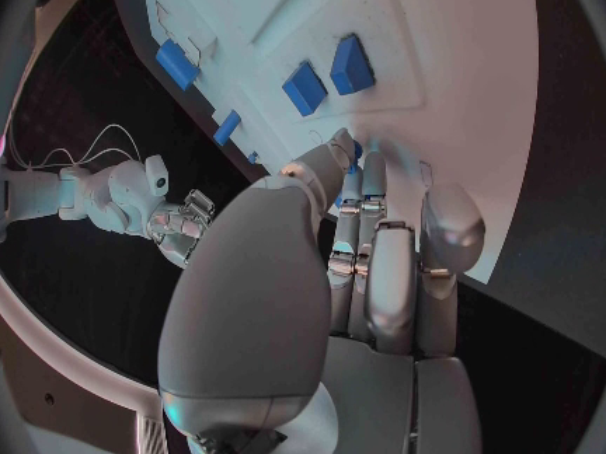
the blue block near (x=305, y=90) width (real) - 2 cm.
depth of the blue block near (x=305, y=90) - 10 cm.
